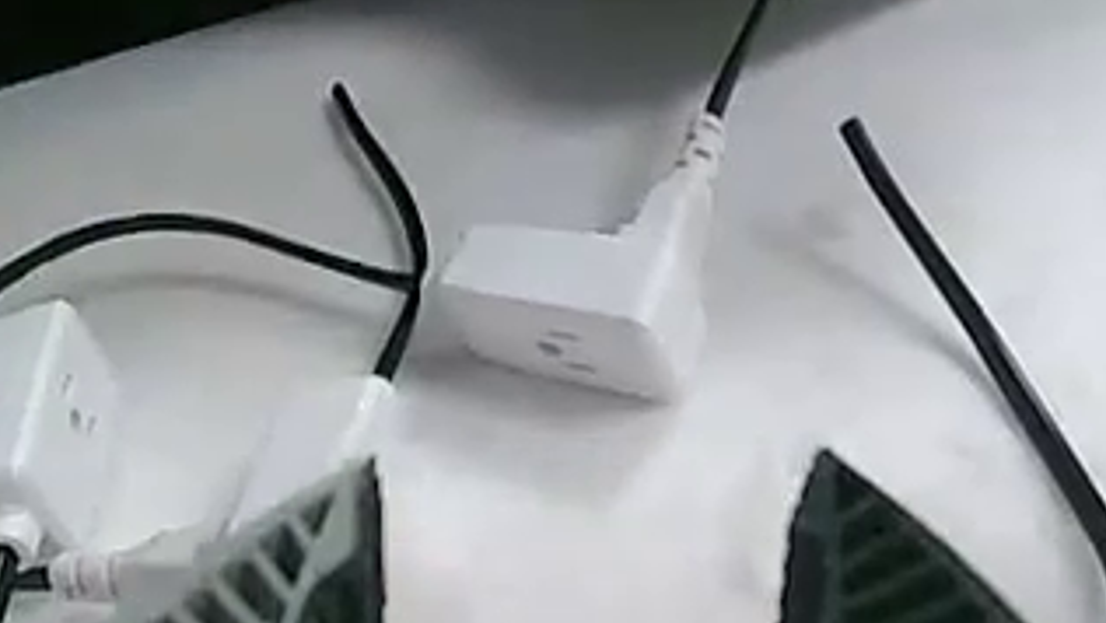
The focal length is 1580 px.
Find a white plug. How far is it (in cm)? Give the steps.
Location: (593, 309)
Opposite edges: (465, 234), (702, 259)
Size in the image = √((702 - 465)² + (259 - 234)²) = 238 px
Real size ≈ 4.2 cm
Depth = focal length · real size / size in the image = 1580 · 4.2 / 238 = 27.9 cm
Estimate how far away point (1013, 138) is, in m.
0.295
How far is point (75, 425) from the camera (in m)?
0.277
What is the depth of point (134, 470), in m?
0.280
